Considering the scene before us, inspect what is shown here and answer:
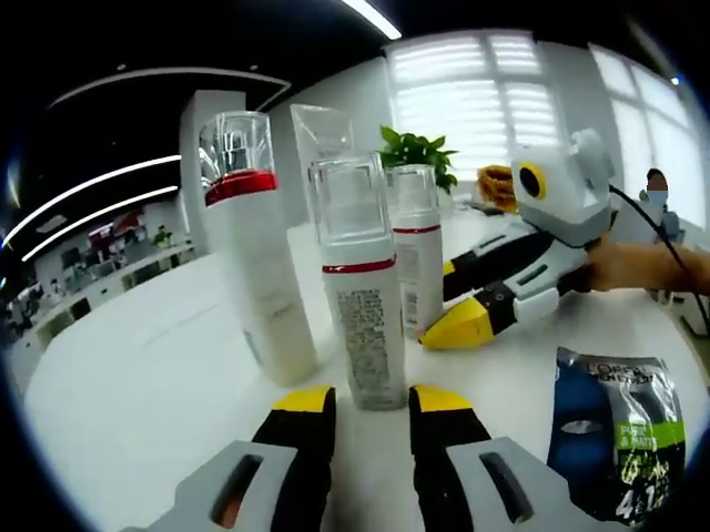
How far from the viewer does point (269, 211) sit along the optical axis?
0.11 metres

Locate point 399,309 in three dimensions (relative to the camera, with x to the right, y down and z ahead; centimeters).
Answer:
(1.3, 1.1, 9.0)

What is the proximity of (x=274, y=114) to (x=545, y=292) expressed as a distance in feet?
12.90

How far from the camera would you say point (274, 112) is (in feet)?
8.88

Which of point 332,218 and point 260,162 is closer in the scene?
point 332,218

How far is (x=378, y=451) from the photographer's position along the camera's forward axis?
0.09 metres

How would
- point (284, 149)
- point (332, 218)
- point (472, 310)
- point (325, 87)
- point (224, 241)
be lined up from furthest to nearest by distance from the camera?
point (284, 149) → point (325, 87) → point (472, 310) → point (224, 241) → point (332, 218)

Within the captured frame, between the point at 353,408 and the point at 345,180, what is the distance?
114 millimetres

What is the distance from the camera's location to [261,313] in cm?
11.7

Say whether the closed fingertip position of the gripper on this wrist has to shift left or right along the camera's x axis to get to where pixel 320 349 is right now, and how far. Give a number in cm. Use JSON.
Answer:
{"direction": "left", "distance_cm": 3.4}

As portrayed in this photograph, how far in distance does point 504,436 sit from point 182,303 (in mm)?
441

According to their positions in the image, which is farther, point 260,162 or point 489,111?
point 489,111

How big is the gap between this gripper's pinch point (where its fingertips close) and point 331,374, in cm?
3.4

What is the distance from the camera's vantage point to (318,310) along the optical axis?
0.24 m

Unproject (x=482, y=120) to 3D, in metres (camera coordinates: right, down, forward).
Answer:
(1.082, -1.509, 1.633)

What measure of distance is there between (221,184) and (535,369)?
0.696 feet

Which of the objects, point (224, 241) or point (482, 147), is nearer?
point (224, 241)

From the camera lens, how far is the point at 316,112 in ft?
0.47

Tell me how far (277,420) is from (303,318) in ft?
0.24

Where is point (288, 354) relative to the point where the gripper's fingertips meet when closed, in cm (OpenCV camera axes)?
(-4.4, -0.7, 0.7)

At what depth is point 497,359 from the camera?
135 millimetres

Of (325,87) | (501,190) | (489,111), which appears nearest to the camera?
(501,190)

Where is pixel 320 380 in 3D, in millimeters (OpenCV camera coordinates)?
(-30, 65, 142)

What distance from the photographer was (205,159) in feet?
0.30

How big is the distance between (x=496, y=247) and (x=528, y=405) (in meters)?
0.12

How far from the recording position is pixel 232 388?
0.14m

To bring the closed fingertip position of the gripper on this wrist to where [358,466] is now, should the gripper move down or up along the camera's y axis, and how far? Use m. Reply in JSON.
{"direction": "down", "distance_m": 0.034}
